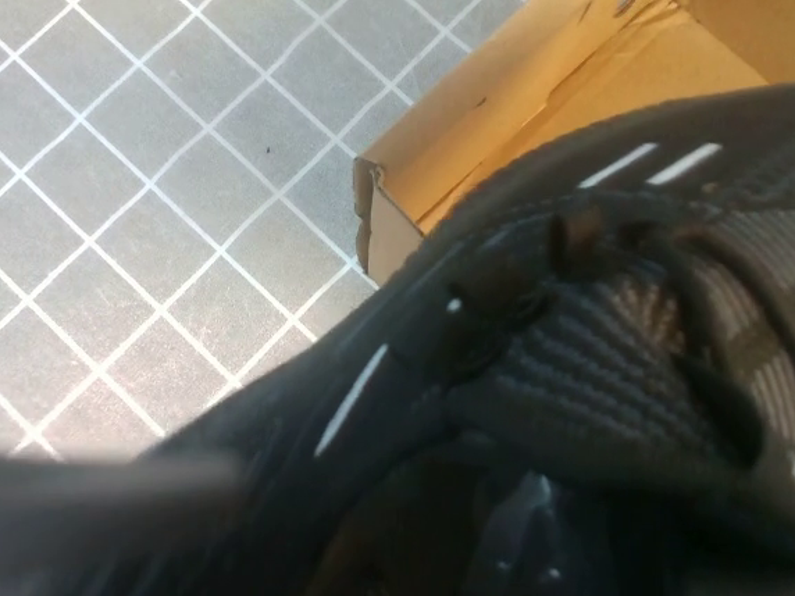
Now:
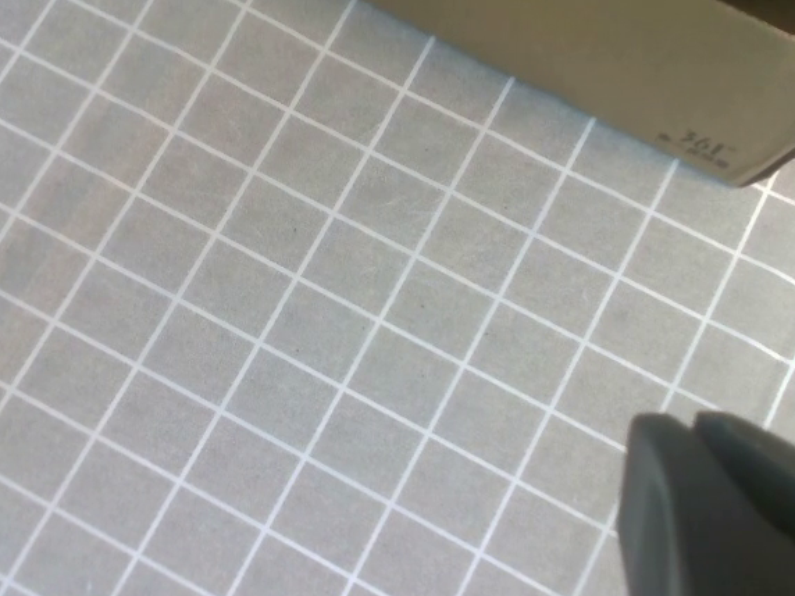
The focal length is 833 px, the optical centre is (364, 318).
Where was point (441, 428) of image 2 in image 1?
out of view
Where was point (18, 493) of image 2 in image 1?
out of view
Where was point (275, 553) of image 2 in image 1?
out of view
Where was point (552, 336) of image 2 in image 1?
out of view
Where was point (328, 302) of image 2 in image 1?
out of view
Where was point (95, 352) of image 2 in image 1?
out of view
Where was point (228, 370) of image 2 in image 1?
out of view
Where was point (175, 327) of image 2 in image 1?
out of view
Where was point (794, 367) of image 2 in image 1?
out of view
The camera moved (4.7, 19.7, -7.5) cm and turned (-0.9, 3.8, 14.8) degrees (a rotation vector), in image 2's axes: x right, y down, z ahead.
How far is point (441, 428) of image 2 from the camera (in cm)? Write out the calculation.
In image 1: out of view, so can't triangulate
Estimated depth: about 41.4 cm
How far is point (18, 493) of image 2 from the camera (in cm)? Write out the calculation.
In image 1: out of view, so can't triangulate
Estimated depth: about 40.8 cm
